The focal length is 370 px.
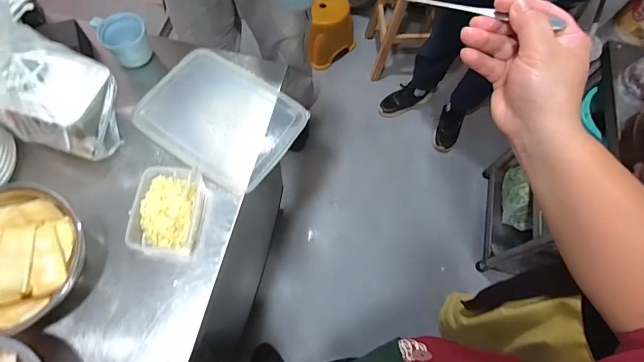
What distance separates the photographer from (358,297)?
1369 mm

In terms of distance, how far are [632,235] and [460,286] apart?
113.8cm

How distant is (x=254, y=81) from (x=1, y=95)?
393mm

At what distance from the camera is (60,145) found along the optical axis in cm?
58.9

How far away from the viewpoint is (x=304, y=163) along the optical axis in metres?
1.538

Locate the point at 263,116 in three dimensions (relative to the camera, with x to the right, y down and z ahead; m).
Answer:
(-0.113, -0.123, 0.707)

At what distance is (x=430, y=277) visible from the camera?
1379 mm

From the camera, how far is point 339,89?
1.714 meters

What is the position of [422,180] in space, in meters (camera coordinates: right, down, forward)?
(0.409, -0.001, 1.509)

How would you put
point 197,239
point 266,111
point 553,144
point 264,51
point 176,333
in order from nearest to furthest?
point 553,144, point 176,333, point 197,239, point 266,111, point 264,51

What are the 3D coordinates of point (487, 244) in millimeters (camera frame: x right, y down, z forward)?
(618, 235, 1378)

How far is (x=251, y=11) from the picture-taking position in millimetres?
1029

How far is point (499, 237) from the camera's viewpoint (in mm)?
1332

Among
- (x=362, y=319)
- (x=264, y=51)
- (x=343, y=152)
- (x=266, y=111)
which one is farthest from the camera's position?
(x=343, y=152)

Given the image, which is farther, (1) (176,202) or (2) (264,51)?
(2) (264,51)

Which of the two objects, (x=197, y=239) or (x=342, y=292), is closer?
(x=197, y=239)

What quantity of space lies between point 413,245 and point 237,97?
975 millimetres

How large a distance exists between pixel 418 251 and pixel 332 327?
432 millimetres

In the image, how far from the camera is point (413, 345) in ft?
1.014

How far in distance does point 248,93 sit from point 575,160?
1.881 feet

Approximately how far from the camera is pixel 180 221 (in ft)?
1.967

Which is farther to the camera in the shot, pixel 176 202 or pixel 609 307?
pixel 176 202

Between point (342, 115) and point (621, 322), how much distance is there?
55.44 inches
